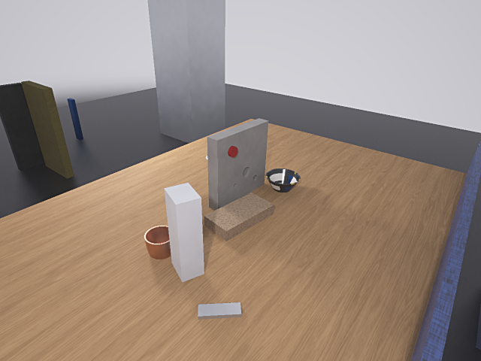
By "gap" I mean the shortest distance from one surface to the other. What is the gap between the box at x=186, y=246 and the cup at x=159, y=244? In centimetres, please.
1.6
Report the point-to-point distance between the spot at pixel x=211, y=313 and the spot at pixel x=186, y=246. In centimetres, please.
12.6
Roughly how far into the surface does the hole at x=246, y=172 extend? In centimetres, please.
0.9
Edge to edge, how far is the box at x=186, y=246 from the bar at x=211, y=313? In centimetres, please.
7.0
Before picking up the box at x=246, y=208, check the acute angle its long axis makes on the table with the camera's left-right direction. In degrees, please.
44
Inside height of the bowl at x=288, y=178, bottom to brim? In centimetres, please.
3.8
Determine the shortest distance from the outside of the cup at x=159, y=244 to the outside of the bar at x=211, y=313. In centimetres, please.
14.9
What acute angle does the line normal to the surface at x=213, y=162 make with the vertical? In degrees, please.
90
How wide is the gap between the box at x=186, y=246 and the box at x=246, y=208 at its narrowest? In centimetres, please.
8.7
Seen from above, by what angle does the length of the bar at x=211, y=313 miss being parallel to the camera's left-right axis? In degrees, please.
5
